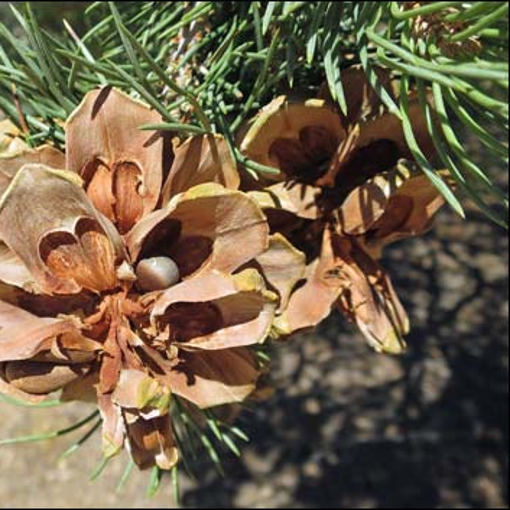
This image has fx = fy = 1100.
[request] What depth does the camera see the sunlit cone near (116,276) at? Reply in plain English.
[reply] In camera coordinates, the sunlit cone near (116,276) has a depth of 200 millimeters.
